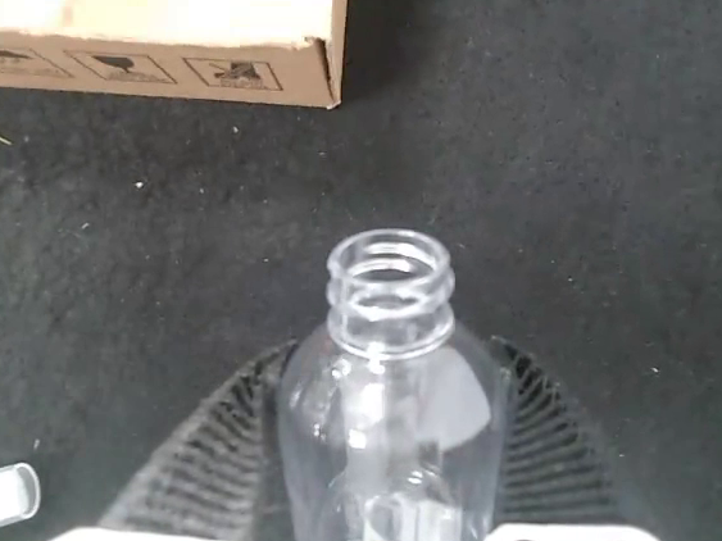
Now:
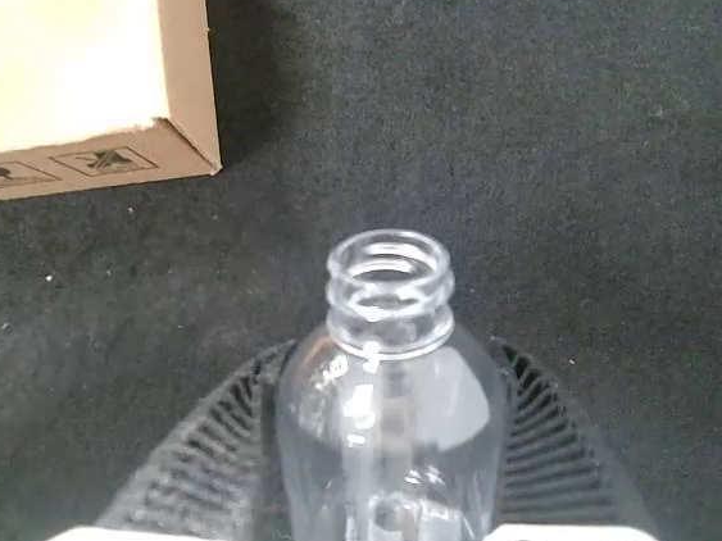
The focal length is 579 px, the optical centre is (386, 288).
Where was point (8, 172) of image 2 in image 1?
[131, 65]
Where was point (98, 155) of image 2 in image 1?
[232, 66]
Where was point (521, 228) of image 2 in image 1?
[635, 226]
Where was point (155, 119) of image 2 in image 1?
[313, 40]
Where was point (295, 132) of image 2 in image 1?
[420, 80]
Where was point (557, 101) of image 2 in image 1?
[698, 101]
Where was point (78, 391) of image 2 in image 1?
[152, 307]
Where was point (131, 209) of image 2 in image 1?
[236, 129]
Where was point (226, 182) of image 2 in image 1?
[339, 119]
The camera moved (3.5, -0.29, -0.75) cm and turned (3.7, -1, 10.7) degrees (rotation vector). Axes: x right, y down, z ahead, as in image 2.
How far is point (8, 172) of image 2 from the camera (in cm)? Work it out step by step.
Match in image 1: (131, 65)
Lens distortion: small
With the camera's turn undone = (131, 65) rotated by (-3.7, 1, -10.7) degrees = (115, 157)
Shift in x = 115 - 8 = 107 px
Pixels from centre = 115 - 386 = -271 px
Depth = (focal length * move right - pixels from centre * move ahead) / shift = (579 * 3.5 - (-271) * (-0.75)) / 107 = (2026.5 - 203.25) / 107 = 1823.25 / 107 = 17.0 cm
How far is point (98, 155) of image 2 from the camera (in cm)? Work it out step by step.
Match in image 1: (232, 66)
Lens distortion: small
With the camera's turn undone = (232, 66) rotated by (-3.7, 1, -10.7) degrees = (212, 139)
Shift in x = 212 - 98 = 114 px
Pixels from centre = 212 - 386 = -174 px
Depth = (focal length * move right - pixels from centre * move ahead) / shift = (579 * 3.5 - (-174) * (-0.75)) / 114 = (2026.5 - 130.5) / 114 = 1896 / 114 = 16.6 cm
